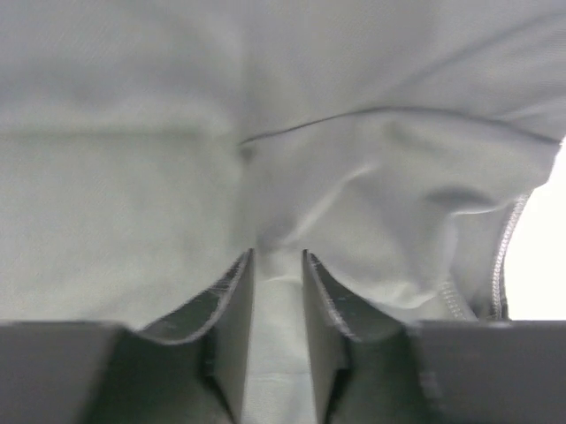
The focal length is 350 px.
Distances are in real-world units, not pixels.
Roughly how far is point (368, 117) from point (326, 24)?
0.163 ft

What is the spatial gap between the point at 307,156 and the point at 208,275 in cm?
8.5

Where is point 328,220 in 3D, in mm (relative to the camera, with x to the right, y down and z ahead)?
(27, 4, 198)

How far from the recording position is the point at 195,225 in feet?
0.594

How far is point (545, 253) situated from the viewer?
0.812 ft

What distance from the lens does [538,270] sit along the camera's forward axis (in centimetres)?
25.2

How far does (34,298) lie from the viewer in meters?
0.176

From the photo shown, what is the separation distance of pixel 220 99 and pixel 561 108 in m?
0.201

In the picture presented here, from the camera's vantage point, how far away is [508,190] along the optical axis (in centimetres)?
21.9

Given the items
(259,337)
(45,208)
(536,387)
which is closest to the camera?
(536,387)

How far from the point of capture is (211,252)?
0.619 ft

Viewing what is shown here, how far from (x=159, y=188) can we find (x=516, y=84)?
20.3cm

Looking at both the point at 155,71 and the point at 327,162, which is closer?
the point at 155,71

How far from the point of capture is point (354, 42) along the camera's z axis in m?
0.165

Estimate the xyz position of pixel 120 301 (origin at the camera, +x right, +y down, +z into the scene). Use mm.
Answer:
(-88, 49, 187)

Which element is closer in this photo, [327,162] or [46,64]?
[46,64]

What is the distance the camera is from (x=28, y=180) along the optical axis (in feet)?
0.511
